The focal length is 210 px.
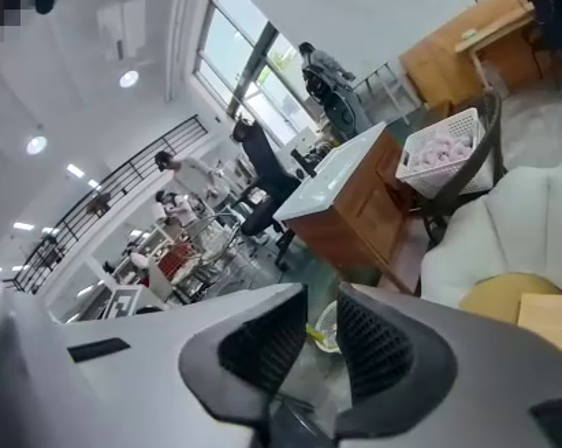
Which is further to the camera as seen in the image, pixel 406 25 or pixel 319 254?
pixel 406 25

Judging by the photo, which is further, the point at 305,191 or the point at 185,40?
the point at 185,40

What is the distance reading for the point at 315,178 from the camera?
109.3 centimetres

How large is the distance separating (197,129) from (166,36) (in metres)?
3.041

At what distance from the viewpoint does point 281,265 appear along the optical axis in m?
1.818

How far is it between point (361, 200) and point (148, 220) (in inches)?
270.50

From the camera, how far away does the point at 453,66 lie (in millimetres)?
1486

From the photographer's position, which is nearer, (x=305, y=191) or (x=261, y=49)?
(x=305, y=191)

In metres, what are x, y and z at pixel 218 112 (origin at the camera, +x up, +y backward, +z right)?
(3.427, -5.893, -2.112)

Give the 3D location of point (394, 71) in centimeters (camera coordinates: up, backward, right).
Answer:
(211.9, -208.3, 154.4)

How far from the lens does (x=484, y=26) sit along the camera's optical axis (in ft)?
2.910

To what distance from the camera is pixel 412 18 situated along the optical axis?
1.425 metres

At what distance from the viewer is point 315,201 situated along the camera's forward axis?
0.807 m

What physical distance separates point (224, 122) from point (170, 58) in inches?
98.07

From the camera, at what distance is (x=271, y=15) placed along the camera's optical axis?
2.551m

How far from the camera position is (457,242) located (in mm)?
602

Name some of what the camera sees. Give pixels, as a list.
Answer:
- book [546, 320]

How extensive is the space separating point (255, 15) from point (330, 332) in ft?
17.424
